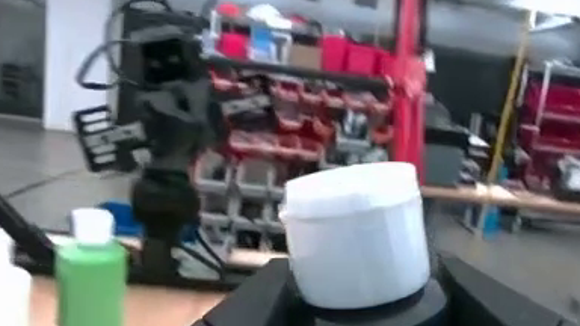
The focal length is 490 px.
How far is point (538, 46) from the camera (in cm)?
472.2
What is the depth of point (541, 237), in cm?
458.4
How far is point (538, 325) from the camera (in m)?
0.072
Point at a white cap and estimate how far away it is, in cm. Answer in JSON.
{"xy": [94, 222], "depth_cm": 36.8}
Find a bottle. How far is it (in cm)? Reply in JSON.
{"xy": [91, 257], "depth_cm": 36.5}
